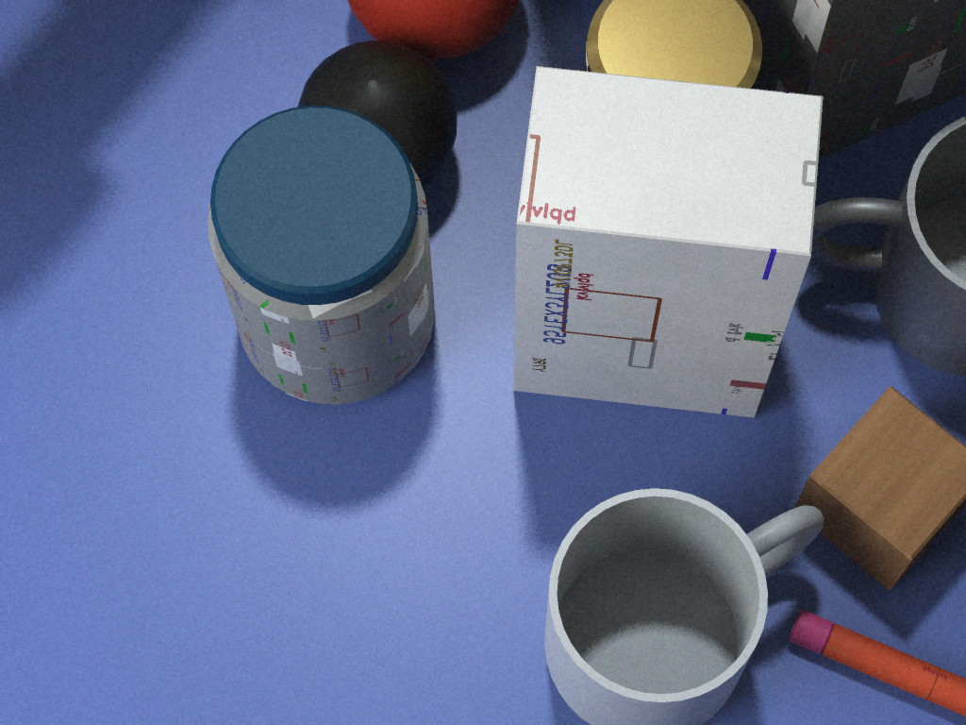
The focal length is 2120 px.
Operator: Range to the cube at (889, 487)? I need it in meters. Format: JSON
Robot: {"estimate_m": 0.810}
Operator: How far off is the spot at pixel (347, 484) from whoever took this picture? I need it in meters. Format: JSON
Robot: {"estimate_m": 0.863}
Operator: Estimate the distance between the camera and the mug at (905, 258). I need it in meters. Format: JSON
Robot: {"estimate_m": 0.831}
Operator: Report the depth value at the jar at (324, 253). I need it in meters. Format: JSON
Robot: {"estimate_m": 0.767}
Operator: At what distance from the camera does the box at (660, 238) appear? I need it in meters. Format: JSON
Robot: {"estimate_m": 0.714}
